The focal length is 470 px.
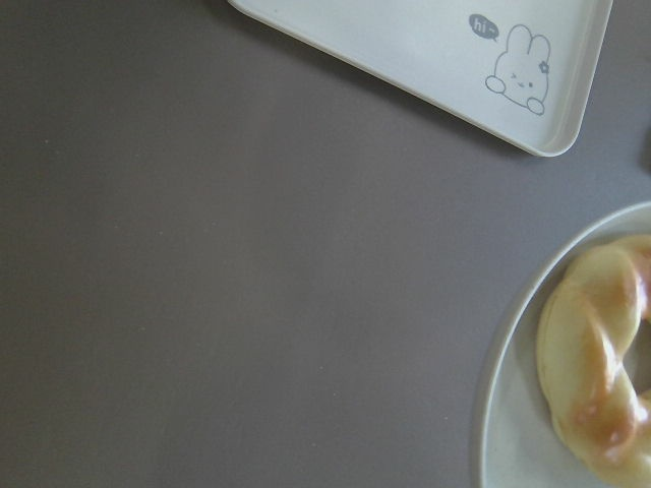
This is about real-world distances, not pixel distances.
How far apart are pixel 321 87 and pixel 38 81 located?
17.0 centimetres

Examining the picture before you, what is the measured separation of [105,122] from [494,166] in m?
0.28

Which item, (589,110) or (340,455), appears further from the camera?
(589,110)

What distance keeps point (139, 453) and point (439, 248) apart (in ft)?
0.80

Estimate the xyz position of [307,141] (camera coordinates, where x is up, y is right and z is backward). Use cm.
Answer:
(7.1, -1.2, -31.9)

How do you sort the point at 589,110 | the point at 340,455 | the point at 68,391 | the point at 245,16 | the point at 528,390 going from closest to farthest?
the point at 528,390 < the point at 68,391 < the point at 245,16 < the point at 340,455 < the point at 589,110

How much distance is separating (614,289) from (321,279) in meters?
0.18

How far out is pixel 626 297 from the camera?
0.578 ft

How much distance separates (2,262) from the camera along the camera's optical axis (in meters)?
0.26

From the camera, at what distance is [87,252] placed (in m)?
0.28

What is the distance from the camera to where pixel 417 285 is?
349mm

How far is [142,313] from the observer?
28.7 centimetres

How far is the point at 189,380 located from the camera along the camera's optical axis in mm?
297

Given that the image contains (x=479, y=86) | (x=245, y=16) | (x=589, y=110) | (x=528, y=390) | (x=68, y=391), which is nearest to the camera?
(x=528, y=390)

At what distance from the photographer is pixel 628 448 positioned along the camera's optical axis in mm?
173

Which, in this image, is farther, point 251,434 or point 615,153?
point 615,153

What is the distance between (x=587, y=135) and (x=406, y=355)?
0.24 meters

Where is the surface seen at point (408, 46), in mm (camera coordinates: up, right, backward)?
(145, 60, -342)

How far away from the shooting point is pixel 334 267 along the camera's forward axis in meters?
0.33

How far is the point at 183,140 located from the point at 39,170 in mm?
82

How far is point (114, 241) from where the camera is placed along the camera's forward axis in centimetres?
28.1

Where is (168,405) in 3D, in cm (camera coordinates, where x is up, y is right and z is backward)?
(-9.8, -9.7, -29.2)
